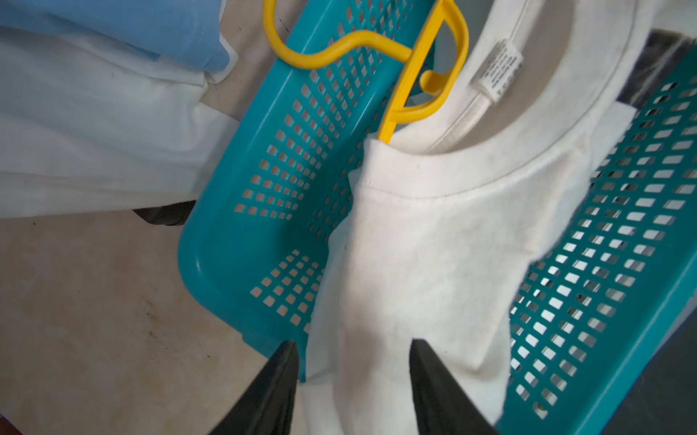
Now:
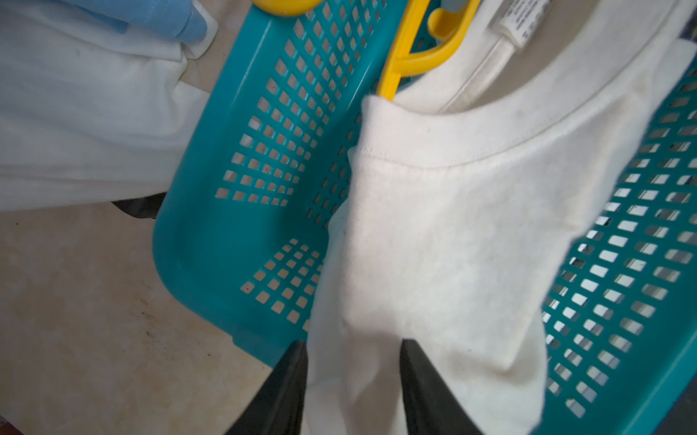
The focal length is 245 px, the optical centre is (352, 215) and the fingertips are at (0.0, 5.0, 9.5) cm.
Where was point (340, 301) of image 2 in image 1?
[339, 306]
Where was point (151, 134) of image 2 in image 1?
[171, 149]
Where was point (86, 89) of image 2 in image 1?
[118, 108]
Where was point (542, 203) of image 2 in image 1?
[507, 231]
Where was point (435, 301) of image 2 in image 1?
[419, 309]
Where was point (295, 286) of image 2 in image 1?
[297, 292]
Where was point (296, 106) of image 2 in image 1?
[306, 135]
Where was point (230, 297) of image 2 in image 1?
[241, 299]
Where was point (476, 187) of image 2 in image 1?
[455, 215]
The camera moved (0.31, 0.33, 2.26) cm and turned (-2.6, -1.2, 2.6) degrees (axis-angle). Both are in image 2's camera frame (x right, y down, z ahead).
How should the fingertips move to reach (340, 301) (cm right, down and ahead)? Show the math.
In image 1: (339, 306)
Lens distortion: small
With the camera's turn undone = (339, 306) rotated by (2.6, 1.2, -2.6) degrees = (348, 294)
Shift in x = 348 - 340 = 8 px, too small to triangulate
Estimated depth ≈ 9.5 cm
Right of the camera ≈ -0.5 cm
Down from the camera ≈ 3.1 cm
Offset = (right, down, depth) - fingertips = (-0.5, 3.1, 9.5) - (0.0, 5.0, 9.5) = (-0.5, -1.9, 0.0) cm
Would the fingertips close on that exact spot? maybe
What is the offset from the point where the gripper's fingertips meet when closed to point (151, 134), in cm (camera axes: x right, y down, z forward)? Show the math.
In image 1: (171, 149)
Lens distortion: small
With the camera's turn undone = (171, 149) rotated by (2.6, 1.2, -2.6) degrees = (174, 146)
Shift in x = 174 - 151 = 23 px
Pixels from centre = 174 - 352 = -178 px
Depth = (focal length * move right - pixels from centre * move ahead) / shift = (245 * 0.31 - (-178) * 2.26) / 23 = (75.95 - (-402.28)) / 23 = 478.23 / 23 = 20.8 cm
Right of the camera ≈ -17.1 cm
Down from the camera ≈ -6.5 cm
Offset = (right, down, depth) - fingertips = (-17.1, -6.5, 20.8) - (0.0, 5.0, 9.5) = (-17.1, -11.5, 11.3) cm
Would the fingertips close on that exact spot? no
